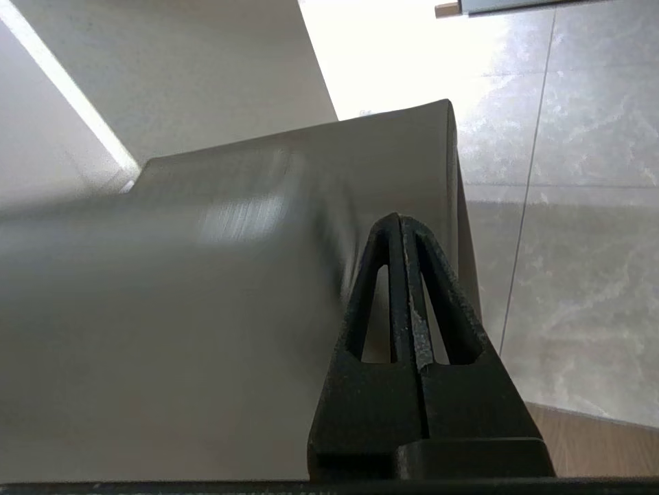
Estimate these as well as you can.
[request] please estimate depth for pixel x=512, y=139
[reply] About 50.6 in from the camera.
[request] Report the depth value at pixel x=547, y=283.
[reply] It's about 36.7 in away.
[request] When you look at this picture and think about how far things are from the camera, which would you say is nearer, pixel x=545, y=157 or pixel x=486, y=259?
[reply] I'd say pixel x=486, y=259.
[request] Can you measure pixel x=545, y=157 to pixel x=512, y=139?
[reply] They're about 5.1 in apart.
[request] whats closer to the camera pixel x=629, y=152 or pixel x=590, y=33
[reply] Looks like pixel x=629, y=152.
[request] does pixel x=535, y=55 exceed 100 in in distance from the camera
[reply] no
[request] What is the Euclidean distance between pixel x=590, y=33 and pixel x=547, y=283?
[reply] roughly 45.4 in
